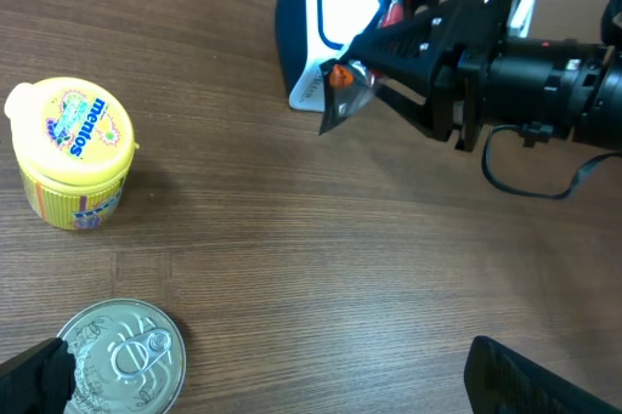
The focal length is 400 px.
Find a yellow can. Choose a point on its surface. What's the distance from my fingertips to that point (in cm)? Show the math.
Where the fingertips would meet: at (266, 358), depth ≈ 9.5 cm
Yellow can: at (71, 125), depth ≈ 18.1 cm
Ahead = object depth − fingertip depth = 18.1 − 9.5 = 8.6 cm
Right of the fingertips ≈ -9.1 cm
Down from the fingertips ≈ -7.7 cm
Total distance = √(ahead² + right² + down²) = √(8.6² + (-9.1)² + (-7.7)²) = 14.7 cm
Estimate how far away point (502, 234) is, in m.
0.460
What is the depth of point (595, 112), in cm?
21.8
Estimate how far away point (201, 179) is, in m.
0.313
